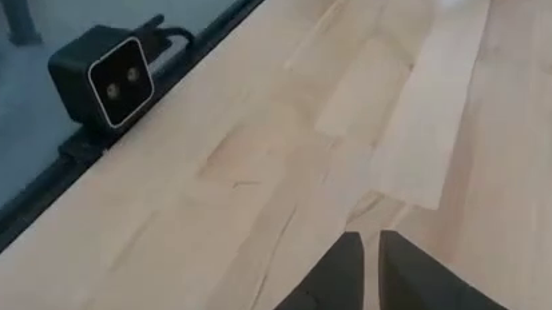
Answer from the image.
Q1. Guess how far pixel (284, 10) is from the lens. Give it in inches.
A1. Roughly 15.4 inches.

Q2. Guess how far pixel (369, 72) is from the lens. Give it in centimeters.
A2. Roughly 32.9 centimeters.

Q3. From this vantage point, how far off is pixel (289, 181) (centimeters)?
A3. Roughly 25.4 centimeters.

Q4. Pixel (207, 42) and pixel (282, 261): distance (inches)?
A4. Roughly 7.9 inches.

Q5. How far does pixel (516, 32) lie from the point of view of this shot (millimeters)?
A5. Roughly 379 millimeters.

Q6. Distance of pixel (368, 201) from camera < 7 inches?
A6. No.

